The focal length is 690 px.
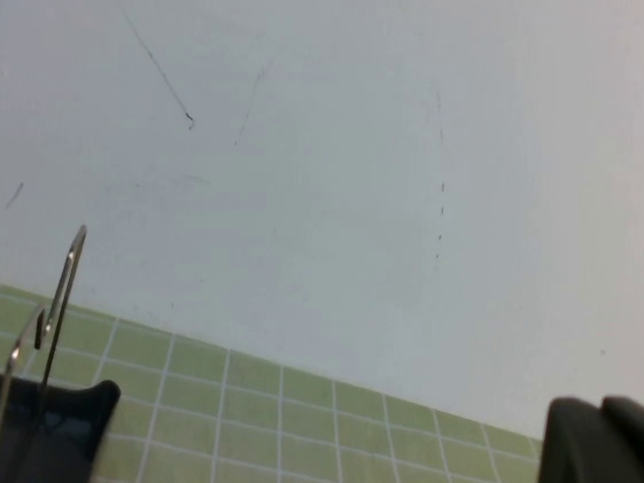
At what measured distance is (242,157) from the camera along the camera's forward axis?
518 mm

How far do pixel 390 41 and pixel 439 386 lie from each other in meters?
0.302

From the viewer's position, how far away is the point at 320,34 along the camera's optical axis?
0.479 metres

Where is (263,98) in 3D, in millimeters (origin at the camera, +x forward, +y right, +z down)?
(498, -42, -102)

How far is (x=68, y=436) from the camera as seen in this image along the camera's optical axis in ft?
1.481

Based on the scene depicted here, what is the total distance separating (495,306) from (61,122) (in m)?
0.366

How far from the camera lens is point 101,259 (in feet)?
1.814

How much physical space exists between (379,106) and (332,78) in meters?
0.039

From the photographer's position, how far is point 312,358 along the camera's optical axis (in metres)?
0.600

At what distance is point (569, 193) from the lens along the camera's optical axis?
53.3 cm

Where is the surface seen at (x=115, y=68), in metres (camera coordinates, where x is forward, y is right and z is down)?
(0.488, -0.143, -0.120)

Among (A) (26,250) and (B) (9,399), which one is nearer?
(B) (9,399)

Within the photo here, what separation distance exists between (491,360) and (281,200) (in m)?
0.235

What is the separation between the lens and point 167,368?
21.38 inches

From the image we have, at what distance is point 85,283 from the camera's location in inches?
22.09

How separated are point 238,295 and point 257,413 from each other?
0.319 ft

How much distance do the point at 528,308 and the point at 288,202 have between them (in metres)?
0.220

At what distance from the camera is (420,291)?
571 millimetres

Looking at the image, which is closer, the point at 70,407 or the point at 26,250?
the point at 70,407

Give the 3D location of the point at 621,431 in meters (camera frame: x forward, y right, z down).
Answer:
(0.100, 0.043, 0.027)

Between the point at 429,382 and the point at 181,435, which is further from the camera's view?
the point at 429,382
